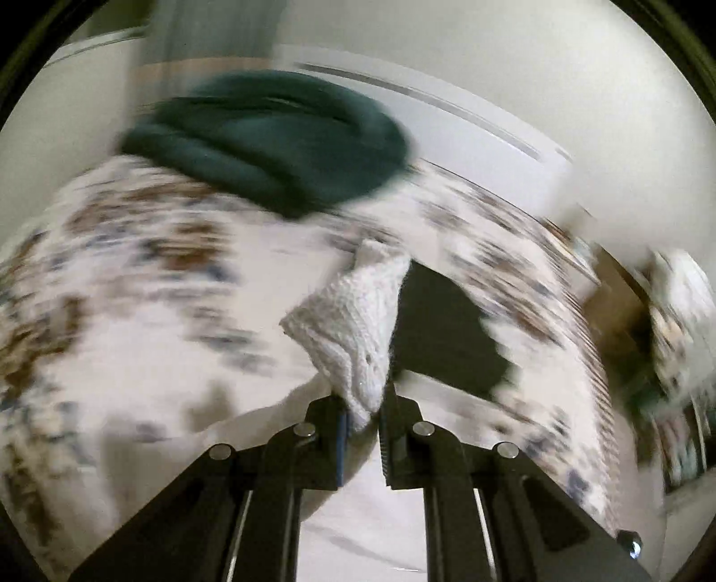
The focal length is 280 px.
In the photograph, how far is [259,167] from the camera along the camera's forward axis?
510 mm

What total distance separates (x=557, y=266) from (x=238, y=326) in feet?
3.71

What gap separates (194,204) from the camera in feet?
1.55

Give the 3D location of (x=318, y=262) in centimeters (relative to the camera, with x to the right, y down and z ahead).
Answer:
(-7.8, -7.1, 47.9)

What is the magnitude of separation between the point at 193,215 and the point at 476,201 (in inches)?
40.66

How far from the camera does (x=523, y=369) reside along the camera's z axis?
455 millimetres

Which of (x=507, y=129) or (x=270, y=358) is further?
(x=507, y=129)

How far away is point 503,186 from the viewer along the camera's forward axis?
124.3 cm

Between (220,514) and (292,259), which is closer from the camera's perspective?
(220,514)

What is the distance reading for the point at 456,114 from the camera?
1.07 meters

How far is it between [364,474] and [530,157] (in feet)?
5.09

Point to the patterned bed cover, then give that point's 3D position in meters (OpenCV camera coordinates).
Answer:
[134, 268], at (-0.376, -0.055, 0.331)

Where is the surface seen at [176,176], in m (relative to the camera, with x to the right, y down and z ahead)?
(-0.474, -0.319, 0.520)

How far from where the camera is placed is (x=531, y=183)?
118.7cm

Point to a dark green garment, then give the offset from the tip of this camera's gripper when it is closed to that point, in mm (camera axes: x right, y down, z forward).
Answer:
(277, 139), offset (-189, -398, 379)

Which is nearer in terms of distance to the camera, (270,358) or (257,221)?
(270,358)

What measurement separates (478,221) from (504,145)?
65.4cm

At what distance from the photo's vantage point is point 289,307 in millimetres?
397

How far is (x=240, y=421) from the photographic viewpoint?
25.9 centimetres

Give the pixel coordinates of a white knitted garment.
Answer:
(353,313)
